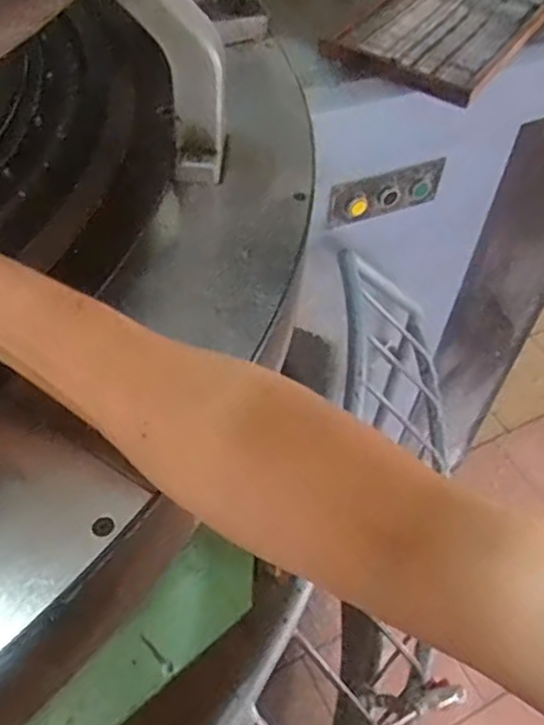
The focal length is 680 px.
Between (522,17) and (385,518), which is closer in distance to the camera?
(385,518)

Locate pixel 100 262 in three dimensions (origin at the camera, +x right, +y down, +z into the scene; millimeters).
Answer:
(-127, -74, 496)

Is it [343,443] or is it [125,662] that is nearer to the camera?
[343,443]

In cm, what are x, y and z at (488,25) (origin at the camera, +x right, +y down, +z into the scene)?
(24.9, -38.8, 76.0)

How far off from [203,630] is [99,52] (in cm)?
97.1

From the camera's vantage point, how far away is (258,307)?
466mm

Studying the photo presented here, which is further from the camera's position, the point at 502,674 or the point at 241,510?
the point at 241,510

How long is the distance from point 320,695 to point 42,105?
4.040 feet

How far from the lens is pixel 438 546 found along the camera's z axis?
12.42 inches

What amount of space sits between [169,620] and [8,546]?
36.81 inches

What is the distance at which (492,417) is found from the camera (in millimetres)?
1966

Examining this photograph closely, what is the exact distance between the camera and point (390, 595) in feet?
1.079

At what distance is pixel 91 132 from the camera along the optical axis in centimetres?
57.3

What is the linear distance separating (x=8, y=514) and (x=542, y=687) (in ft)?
0.893

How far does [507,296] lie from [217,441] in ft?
3.271

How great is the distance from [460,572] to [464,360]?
1024 millimetres

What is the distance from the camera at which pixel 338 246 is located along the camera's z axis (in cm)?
86.9

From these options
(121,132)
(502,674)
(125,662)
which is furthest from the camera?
(125,662)

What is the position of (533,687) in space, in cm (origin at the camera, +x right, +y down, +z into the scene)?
(10.8, 13.4, 29.0)

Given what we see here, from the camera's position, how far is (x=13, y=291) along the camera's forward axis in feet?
1.149

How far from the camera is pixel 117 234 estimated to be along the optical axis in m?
0.507

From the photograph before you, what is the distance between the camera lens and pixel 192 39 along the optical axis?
1.583 feet

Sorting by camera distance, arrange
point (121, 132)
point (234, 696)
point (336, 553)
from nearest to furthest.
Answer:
point (336, 553)
point (234, 696)
point (121, 132)
